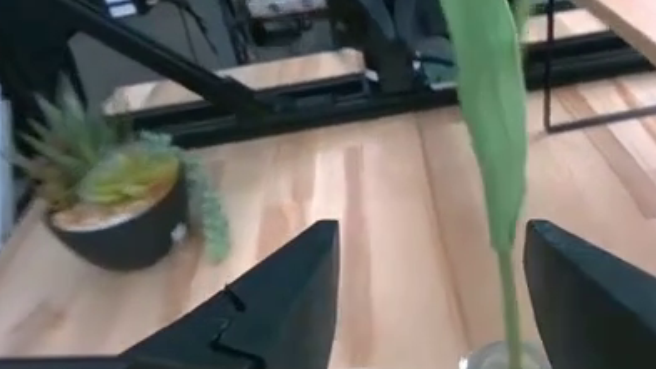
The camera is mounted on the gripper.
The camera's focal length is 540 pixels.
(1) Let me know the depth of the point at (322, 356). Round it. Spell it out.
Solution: Nine centimetres.
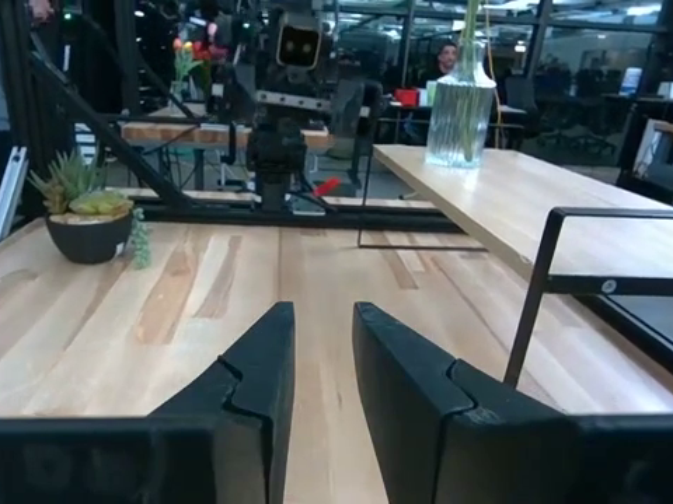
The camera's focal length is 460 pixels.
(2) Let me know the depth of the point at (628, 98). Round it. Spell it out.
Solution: Three hundred eighty-four centimetres.
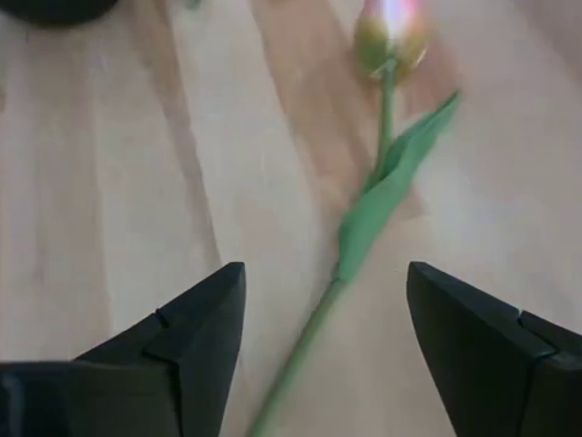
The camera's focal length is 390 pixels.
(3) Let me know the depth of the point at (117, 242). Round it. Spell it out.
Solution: Sixteen centimetres.
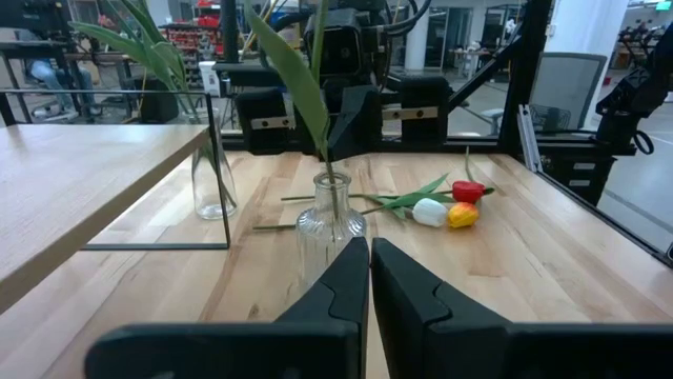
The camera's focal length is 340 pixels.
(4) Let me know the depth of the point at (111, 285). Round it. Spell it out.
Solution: Thirty-three centimetres.
